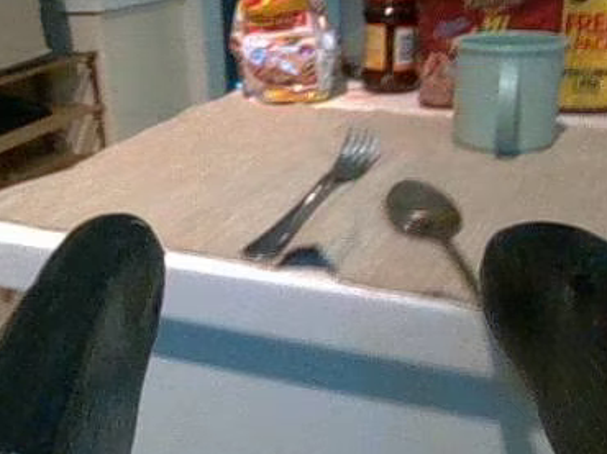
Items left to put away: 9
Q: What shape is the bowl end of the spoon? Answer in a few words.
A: A rounded oval
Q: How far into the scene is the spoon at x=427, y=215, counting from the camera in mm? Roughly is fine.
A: ~388 mm
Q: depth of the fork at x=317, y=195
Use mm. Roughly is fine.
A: ~428 mm
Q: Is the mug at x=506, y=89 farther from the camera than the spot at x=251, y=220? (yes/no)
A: yes
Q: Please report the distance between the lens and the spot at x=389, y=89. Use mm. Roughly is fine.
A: ~702 mm
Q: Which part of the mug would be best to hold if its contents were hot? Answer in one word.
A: Handle
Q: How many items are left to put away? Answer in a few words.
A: 9 items left
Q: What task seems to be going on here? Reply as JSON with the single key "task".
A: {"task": "picking up or arranging cutlery on a table"}
